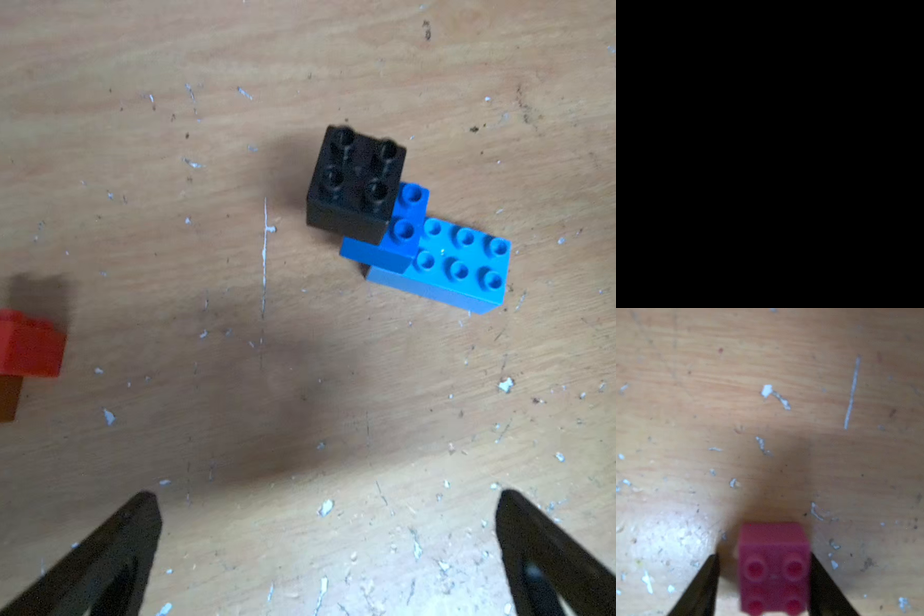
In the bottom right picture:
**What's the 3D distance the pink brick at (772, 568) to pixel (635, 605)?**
8.4 centimetres

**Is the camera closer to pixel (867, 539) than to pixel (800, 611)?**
nope

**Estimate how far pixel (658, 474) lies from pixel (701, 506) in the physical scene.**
2.7 centimetres

